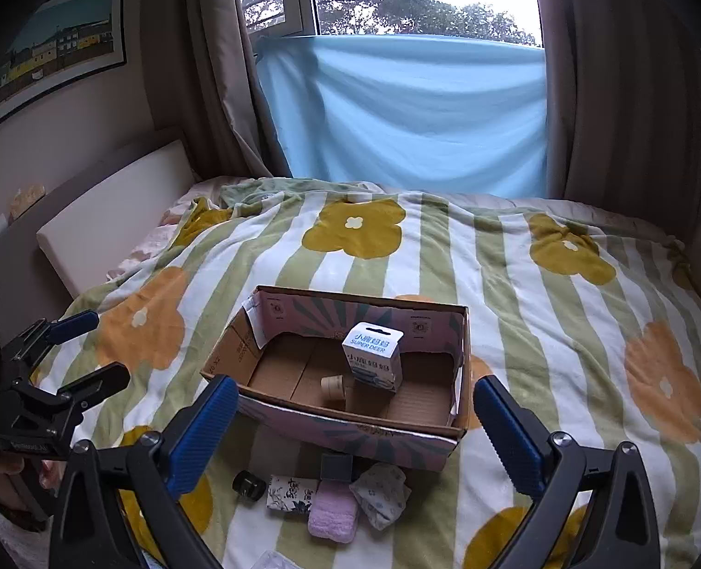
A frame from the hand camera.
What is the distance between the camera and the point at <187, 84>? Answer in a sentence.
It's 79.2 cm away.
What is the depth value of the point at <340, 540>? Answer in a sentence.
It's 21.7 cm away.
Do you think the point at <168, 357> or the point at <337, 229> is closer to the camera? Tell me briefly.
The point at <168, 357>, it seems.
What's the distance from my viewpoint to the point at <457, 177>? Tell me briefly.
Approximately 99.4 cm.
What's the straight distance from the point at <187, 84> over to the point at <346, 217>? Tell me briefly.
Just about 91.9 cm.
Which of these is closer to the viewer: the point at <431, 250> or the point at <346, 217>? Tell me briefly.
The point at <431, 250>.
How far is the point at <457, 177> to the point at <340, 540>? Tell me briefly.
About 113.0 cm, straight-line.
